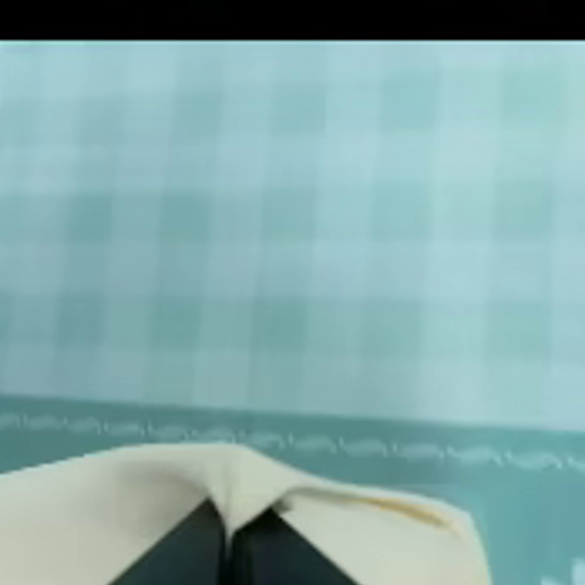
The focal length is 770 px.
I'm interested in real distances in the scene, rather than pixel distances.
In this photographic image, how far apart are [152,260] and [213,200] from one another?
0.208 feet

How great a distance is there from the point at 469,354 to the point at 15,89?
0.42 metres

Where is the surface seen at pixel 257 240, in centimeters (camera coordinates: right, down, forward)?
(-2.5, -3.7, 55.7)

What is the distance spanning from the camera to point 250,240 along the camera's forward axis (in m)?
0.56

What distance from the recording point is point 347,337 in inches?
20.79

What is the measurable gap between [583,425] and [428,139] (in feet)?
0.70

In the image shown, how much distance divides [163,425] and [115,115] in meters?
0.24

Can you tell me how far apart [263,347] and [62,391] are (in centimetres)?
16.1

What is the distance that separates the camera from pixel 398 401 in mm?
512

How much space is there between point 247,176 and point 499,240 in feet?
0.59

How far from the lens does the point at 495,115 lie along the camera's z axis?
0.54 metres

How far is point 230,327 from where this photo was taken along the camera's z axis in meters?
0.55

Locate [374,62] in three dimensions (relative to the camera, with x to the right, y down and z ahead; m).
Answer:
(0.057, -0.160, 0.565)

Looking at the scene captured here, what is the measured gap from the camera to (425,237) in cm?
53.1

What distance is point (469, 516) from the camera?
484 mm

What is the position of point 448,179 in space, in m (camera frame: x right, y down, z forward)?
(0.103, -0.074, 0.536)

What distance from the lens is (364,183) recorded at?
1.798ft

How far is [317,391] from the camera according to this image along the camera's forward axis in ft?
1.72
